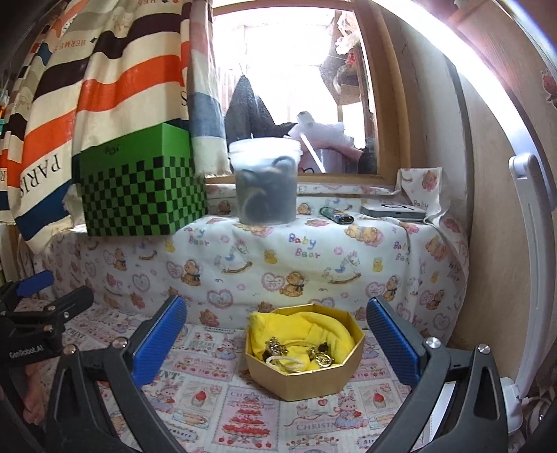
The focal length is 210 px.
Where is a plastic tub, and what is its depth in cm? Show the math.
Location: (265, 164)
Edges: (235, 181), (296, 181)
Apparent size = 296 - 235 = 61 px
Physical size ≈ 7.5 cm
Distance = focal length × physical size / apparent size = 210 × 7.5 / 61 = 25.8 cm
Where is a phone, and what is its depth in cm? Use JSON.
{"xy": [337, 216], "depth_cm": 25.9}
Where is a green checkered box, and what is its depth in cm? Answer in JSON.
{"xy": [140, 186], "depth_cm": 21.1}
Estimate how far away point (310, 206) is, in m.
0.334
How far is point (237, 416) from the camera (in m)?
0.137
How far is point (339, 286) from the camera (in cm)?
25.0
